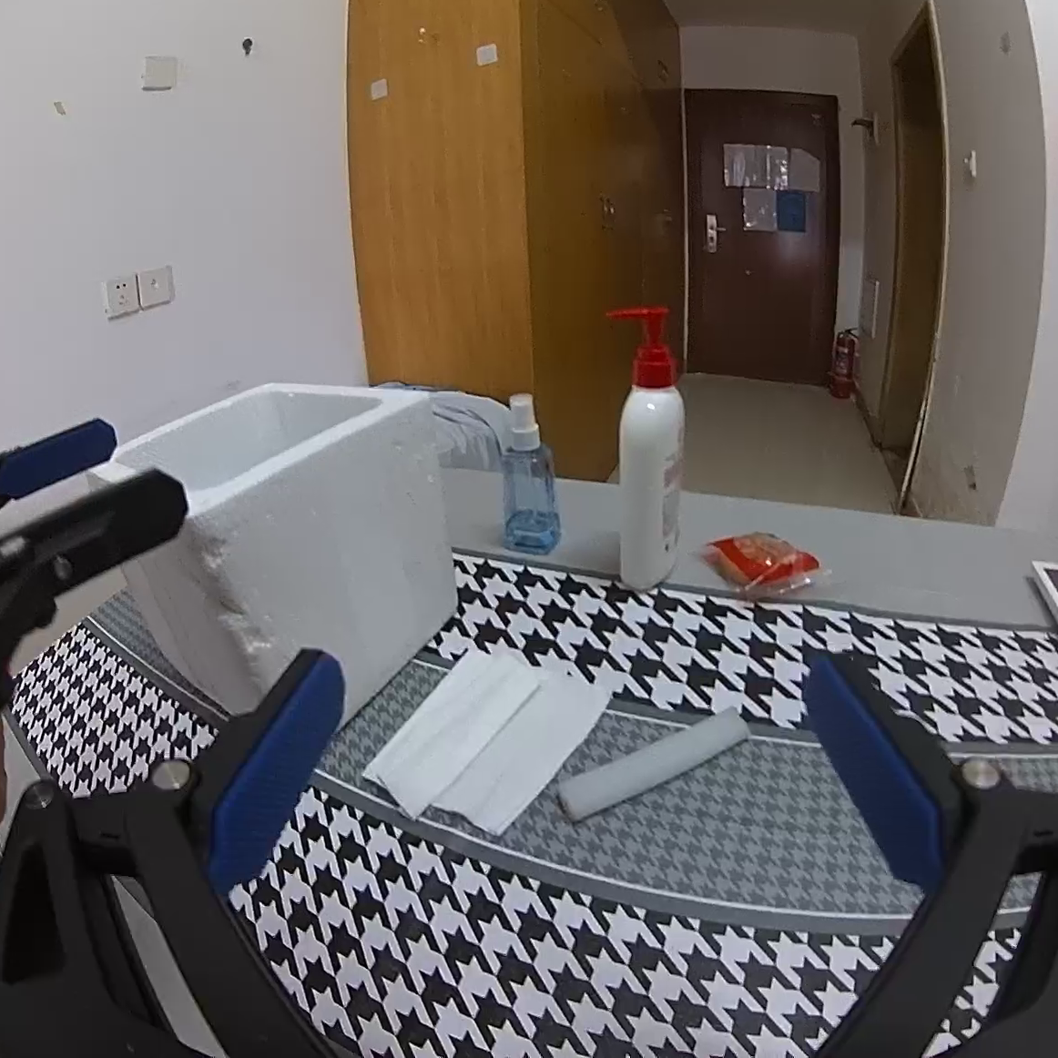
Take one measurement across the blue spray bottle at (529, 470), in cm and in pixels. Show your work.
Actual span ≈ 13.1 cm
Opposite edges: (527, 394), (533, 552)
Span in the image = √((533 − 527)² + (552 − 394)²) = 158 px
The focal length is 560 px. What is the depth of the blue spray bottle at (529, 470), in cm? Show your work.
Distance = focal length × actual span / span in the image = 560 × 13.1 / 158 = 46.4 cm
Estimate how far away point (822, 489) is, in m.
2.193
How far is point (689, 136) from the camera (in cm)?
310.6
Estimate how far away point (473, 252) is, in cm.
138.9
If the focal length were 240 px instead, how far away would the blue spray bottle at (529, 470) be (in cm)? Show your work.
Distance = focal length × actual span / span in the image = 240 × 13.1 / 158 = 19.9 cm
